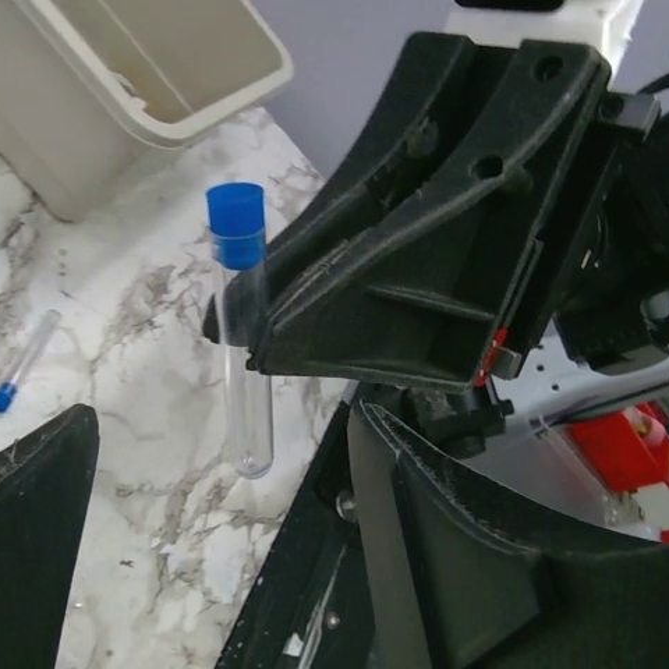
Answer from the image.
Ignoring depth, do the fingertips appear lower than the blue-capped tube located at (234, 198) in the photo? Yes.
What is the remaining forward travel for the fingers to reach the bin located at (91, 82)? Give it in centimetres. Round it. Roughly 26 centimetres ahead of the tips.
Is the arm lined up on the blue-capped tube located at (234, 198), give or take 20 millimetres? no
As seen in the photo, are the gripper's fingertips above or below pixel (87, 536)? In the photo, the gripper's fingertips are above pixel (87, 536).
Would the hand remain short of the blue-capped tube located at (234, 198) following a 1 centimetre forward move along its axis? yes
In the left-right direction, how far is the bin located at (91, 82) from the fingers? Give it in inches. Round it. Best guess: 3 inches to the left.
